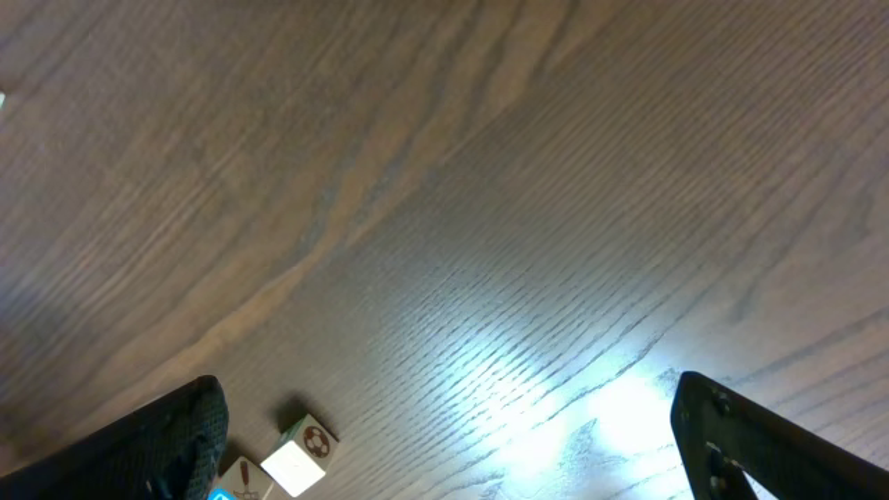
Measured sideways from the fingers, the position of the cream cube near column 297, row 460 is 8.8 centimetres left.
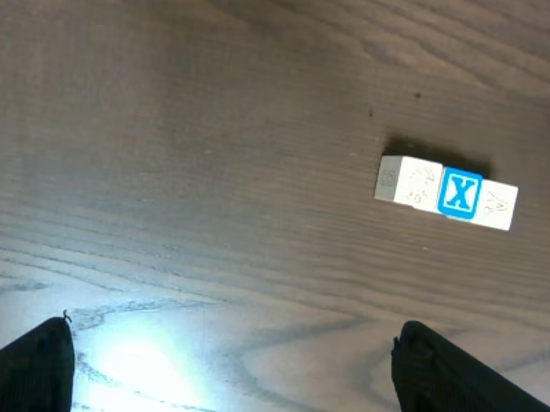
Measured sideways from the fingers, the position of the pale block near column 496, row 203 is 17.6 centimetres right.
